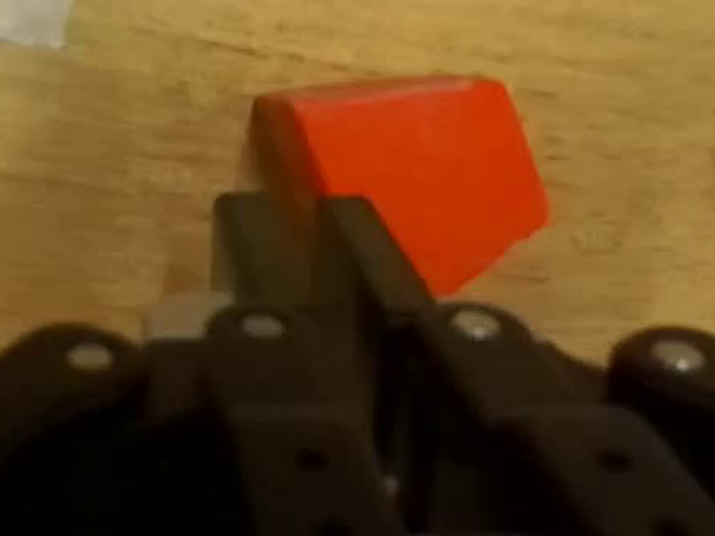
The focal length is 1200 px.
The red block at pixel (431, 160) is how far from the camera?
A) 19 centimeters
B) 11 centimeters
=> A
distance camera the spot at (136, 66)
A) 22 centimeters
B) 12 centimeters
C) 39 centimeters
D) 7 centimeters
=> A
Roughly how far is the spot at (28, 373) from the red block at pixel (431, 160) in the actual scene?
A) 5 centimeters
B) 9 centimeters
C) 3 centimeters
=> B
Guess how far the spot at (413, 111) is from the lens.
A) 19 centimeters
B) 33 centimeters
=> A
